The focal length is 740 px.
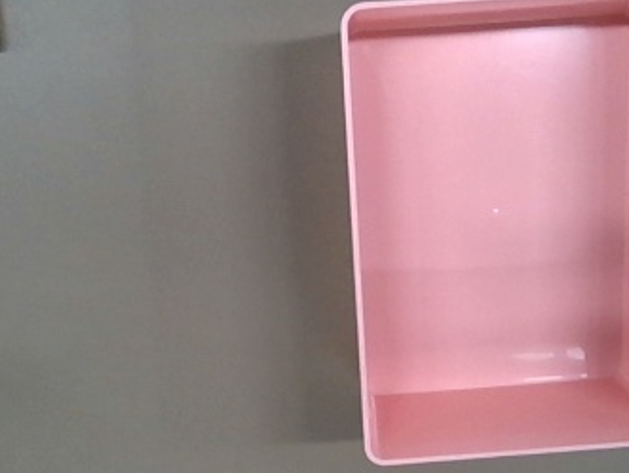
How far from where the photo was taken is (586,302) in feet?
2.004

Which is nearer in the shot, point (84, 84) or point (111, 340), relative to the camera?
point (84, 84)

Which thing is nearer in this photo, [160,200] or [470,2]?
[470,2]

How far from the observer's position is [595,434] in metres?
0.542

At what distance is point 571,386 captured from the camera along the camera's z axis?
61.6cm

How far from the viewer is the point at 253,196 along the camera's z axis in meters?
0.588

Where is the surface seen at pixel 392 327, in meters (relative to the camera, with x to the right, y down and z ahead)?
(0.064, 0.076, 0.611)

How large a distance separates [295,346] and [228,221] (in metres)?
0.119

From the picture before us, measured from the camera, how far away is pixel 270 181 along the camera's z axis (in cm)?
58.6

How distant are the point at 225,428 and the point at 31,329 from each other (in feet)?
0.598

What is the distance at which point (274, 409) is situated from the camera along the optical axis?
62.5 cm

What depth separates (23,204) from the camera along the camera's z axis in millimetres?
584

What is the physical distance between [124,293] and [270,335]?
125 millimetres

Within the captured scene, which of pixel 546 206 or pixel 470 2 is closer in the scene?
pixel 470 2

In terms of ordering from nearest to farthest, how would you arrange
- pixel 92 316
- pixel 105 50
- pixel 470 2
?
pixel 470 2 → pixel 105 50 → pixel 92 316

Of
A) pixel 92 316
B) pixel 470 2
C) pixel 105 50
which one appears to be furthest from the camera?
pixel 92 316

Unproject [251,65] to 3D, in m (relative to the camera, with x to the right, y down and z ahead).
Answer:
(-0.048, -0.131, 0.568)

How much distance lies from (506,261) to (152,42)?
1.079 ft

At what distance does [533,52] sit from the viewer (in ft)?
1.867

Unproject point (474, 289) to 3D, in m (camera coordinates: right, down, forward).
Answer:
(0.131, 0.044, 0.606)

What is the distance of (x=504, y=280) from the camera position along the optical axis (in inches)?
23.81

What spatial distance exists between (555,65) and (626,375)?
263 mm

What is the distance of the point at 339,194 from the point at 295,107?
0.077 m
